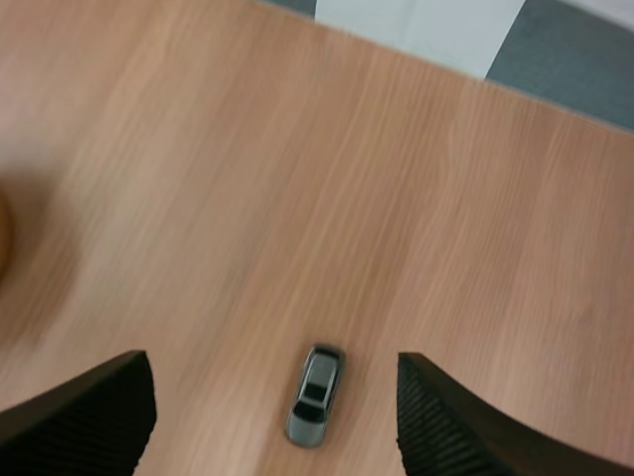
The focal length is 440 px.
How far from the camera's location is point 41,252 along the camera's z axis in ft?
1.070

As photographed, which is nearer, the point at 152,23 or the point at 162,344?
the point at 162,344

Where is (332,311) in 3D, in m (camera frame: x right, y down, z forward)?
(0.011, 0.053, 0.321)

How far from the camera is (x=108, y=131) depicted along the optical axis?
0.354m

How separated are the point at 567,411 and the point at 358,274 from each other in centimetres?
17.8

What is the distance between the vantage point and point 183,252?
0.329m

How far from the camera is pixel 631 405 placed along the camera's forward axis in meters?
0.309

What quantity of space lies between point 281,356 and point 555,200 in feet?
0.816

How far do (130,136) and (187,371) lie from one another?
7.43 inches

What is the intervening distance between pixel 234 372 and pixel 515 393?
20.1 centimetres

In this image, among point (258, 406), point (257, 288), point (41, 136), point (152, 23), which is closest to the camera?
point (258, 406)

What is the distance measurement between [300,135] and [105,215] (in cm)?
16.2

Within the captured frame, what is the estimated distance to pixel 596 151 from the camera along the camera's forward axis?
0.364 m

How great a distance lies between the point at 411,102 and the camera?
1.215 ft

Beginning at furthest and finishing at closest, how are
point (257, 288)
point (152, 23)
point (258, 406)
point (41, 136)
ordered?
point (152, 23) → point (41, 136) → point (257, 288) → point (258, 406)

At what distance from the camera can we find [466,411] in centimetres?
7.8

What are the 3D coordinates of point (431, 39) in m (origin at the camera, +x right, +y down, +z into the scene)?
(0.097, -0.167, 0.372)

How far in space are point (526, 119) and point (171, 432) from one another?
1.202 ft

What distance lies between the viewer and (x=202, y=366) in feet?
1.009

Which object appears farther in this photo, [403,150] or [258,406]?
[403,150]

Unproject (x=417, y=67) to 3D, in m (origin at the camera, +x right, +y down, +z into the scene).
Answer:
(0.087, -0.146, 0.379)

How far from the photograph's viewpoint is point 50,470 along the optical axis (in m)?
0.074

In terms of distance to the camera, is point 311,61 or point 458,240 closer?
point 458,240
